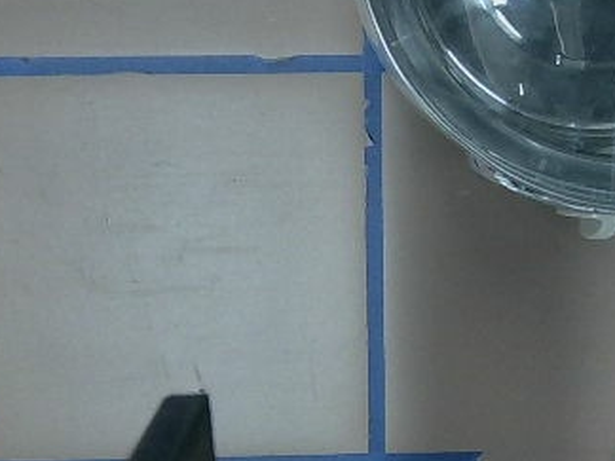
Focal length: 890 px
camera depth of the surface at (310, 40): 48.5 cm.
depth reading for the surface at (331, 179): 50.2 cm.
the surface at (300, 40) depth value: 48.6 cm.
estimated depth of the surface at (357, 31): 48.2 cm.
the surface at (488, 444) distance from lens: 53.2 cm.
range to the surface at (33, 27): 49.7 cm.
